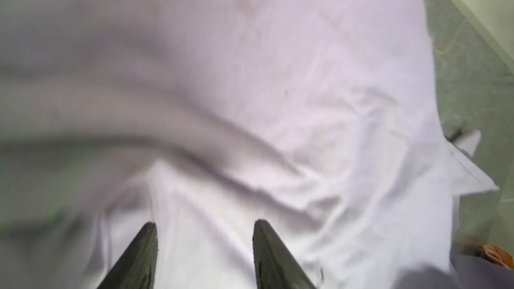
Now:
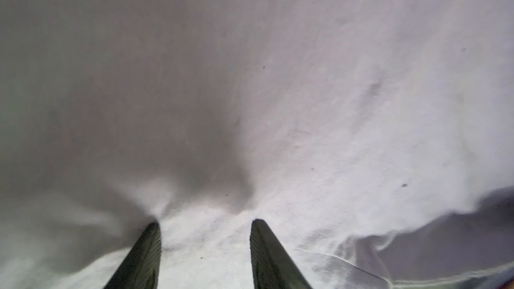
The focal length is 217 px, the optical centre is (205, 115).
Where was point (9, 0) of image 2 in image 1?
out of view
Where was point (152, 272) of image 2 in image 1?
on the gripper
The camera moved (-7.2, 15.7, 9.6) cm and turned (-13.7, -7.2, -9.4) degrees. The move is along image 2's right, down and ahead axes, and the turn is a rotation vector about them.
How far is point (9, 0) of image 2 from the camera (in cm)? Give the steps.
In image 1: out of view, so can't triangulate
Depth by eye ≈ 5.0 cm
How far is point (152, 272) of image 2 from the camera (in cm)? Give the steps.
In image 1: it moves with the camera, so can't triangulate
Depth by eye ≈ 8.3 cm
